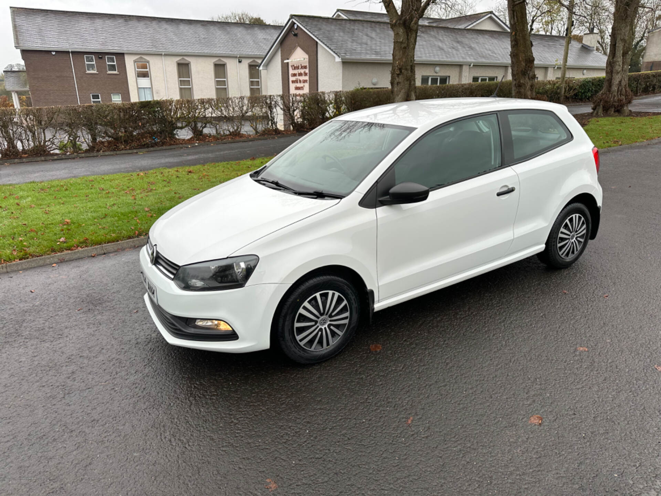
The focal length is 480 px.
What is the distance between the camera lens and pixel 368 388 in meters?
3.43

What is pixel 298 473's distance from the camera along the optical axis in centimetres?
271

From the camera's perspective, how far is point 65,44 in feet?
114

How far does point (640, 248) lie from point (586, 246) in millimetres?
654

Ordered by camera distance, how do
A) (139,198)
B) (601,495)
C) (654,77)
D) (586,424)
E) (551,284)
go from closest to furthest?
(601,495) < (586,424) < (551,284) < (139,198) < (654,77)

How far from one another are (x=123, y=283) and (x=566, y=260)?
4.93 meters

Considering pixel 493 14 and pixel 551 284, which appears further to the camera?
pixel 493 14

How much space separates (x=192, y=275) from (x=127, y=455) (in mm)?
1186

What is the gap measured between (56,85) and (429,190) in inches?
1555

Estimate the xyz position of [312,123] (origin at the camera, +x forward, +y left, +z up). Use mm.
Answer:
(21812, 822, 5659)

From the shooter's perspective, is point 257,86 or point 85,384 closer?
point 85,384

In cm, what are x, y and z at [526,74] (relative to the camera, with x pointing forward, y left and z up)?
(1514, -619, 546)

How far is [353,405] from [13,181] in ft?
40.5

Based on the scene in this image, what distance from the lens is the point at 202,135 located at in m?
20.1

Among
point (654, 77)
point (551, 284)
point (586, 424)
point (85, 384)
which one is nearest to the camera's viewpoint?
point (586, 424)

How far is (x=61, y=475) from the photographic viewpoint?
9.02 feet

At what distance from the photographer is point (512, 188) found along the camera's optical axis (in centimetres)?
439

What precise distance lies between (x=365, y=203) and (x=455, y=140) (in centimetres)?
116

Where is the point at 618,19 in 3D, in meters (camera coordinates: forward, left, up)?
(19.55, -11.72, 9.32)

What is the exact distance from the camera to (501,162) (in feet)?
14.5

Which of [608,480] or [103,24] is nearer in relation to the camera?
[608,480]

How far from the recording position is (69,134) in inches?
658

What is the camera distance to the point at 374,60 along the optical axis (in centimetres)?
2639
